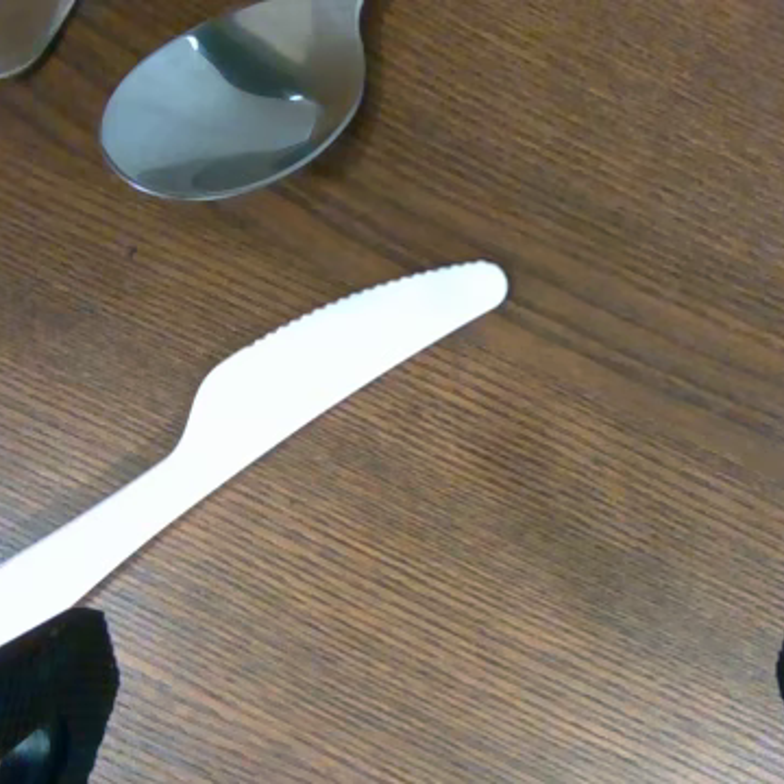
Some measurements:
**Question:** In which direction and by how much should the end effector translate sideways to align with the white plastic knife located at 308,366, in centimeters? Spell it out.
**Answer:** Three centimetres to the left.

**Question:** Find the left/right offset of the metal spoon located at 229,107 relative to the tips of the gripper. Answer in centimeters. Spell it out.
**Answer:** Five centimetres to the left.

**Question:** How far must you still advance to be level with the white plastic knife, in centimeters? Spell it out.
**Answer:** Eight centimetres.

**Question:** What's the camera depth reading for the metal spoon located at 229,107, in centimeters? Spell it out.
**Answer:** Sixteen centimetres.

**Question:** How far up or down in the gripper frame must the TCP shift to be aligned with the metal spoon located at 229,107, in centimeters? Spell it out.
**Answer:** Six centimetres up.

